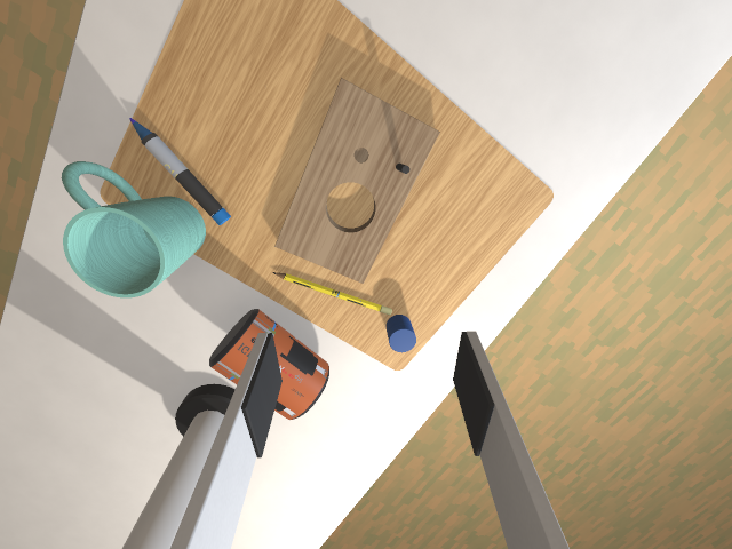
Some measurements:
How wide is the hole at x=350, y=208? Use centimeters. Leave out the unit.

4.9

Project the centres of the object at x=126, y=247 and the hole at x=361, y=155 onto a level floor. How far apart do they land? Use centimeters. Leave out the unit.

20.5

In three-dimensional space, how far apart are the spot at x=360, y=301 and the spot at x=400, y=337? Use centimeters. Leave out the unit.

6.0

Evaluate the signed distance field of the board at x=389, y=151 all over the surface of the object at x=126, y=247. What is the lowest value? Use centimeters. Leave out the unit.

7.3

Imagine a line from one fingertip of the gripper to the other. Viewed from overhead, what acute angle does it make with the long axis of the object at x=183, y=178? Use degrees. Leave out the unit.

54

